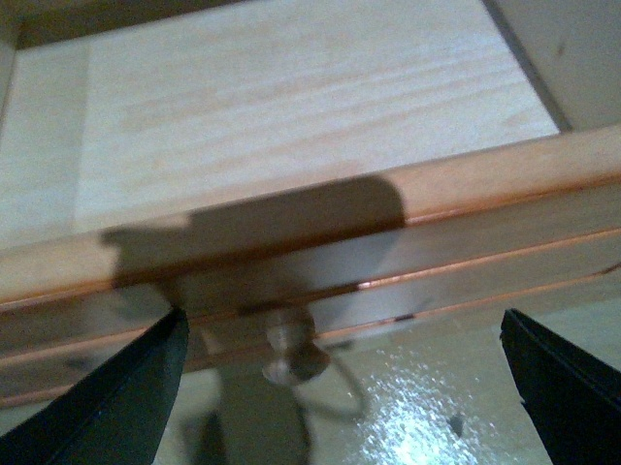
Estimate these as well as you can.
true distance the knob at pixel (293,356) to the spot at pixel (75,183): 18 centimetres
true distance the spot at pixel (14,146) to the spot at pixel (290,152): 17 centimetres
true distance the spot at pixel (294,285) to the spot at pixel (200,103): 18 centimetres
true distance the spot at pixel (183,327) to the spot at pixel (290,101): 17 centimetres
